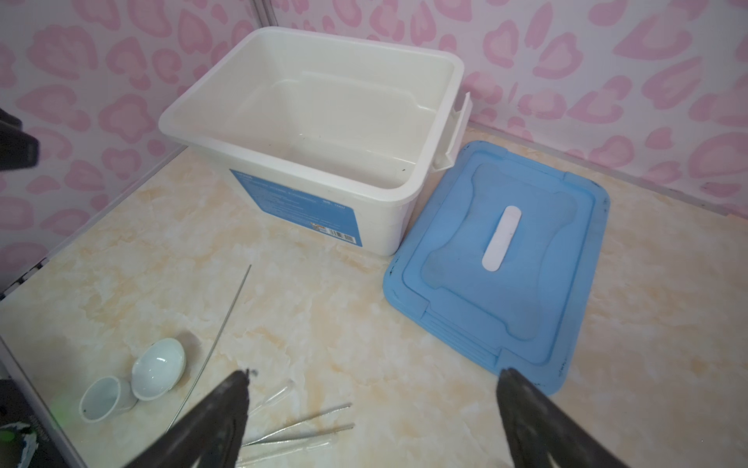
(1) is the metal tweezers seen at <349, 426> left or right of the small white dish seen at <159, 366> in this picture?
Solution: right
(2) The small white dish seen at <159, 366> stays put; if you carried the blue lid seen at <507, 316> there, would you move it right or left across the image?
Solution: left
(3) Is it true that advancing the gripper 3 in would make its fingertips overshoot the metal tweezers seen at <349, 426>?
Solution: No
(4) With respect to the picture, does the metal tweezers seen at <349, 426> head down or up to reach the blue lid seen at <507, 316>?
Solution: up
